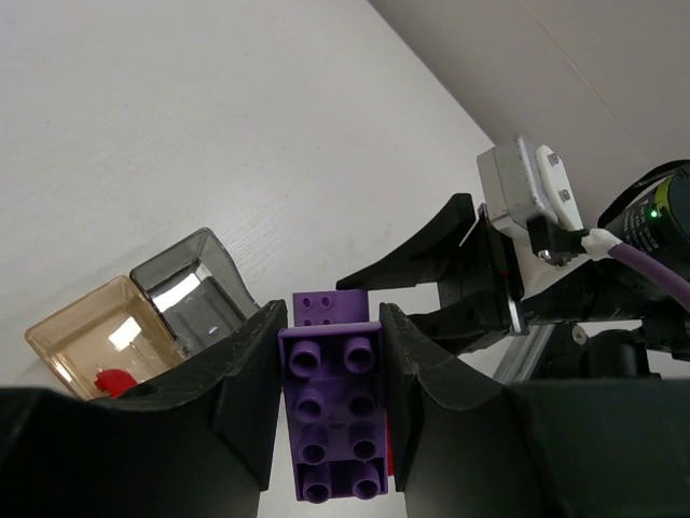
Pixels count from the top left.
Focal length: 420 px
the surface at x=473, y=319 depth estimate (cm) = 22.1
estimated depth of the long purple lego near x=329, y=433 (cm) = 13.5
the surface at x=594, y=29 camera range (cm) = 56.5
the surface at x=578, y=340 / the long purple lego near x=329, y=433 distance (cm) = 60.0
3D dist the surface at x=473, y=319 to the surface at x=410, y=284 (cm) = 9.5
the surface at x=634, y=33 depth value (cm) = 54.3
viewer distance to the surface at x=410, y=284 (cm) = 31.3
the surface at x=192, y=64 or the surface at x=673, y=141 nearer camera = surface at x=192, y=64
